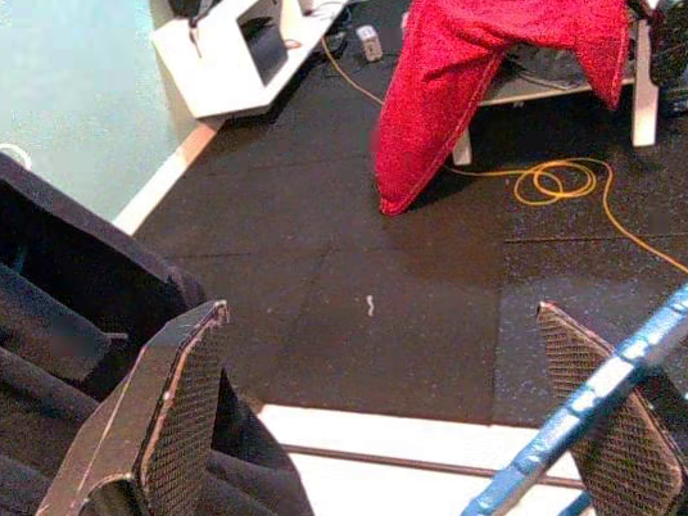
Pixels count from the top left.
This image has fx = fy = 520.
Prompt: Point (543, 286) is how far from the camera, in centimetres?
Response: 105.3 cm

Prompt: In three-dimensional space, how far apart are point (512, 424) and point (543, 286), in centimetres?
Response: 30.9 cm

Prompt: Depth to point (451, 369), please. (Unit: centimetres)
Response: 98.3 cm

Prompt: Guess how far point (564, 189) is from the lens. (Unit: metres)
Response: 1.252 m

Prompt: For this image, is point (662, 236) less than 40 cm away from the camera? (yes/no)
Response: No

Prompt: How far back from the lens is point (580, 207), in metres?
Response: 1.188 m

